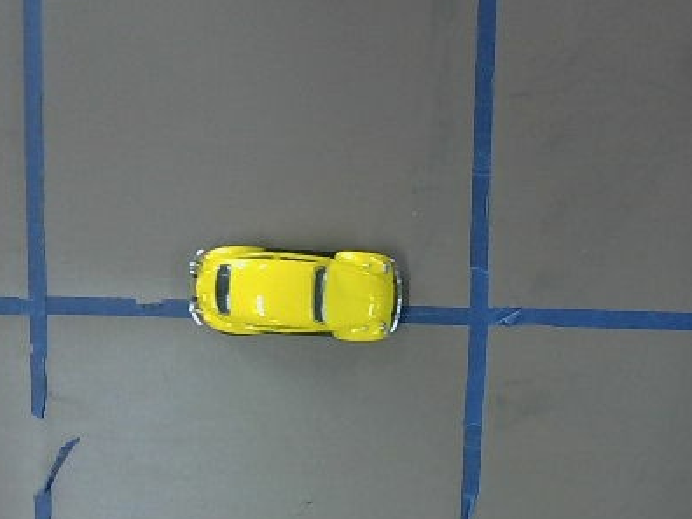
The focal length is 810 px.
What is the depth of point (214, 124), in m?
0.443
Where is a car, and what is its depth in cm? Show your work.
Position in the image: (341, 296)
Endpoints: (193, 289), (401, 297)
Span in pixels = √((401 − 193)² + (297 − 289)²) = 208 px
Physical span ≈ 11.2 cm
Depth = focal length × physical span / span in pixels = 810 × 11.2 / 208 = 43.6 cm
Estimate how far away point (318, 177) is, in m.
0.446
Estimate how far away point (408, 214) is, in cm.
44.9
